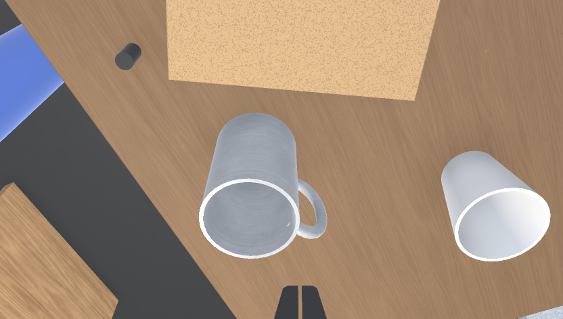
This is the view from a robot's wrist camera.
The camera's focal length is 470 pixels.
The cup at [494, 215] is how far from the camera (cm)? Answer: 45.3 centimeters
What's the camera depth reading for the mug at [252, 205] (cm)? Answer: 43.5 centimeters
Please compare the cap at [128, 56] and the spot at pixel [86, 280] and say which is nearer to the camera. Answer: the cap at [128, 56]
I want to know how far the spot at pixel [471, 6] is from the camera. (Unit: cm) Answer: 38.7 centimeters
What's the camera depth reading for the spot at pixel [233, 318] (cm)? Answer: 190.8 centimeters
If I'm looking through this camera, how far away is the spot at pixel [92, 272] (cm)? Answer: 176.5 centimeters
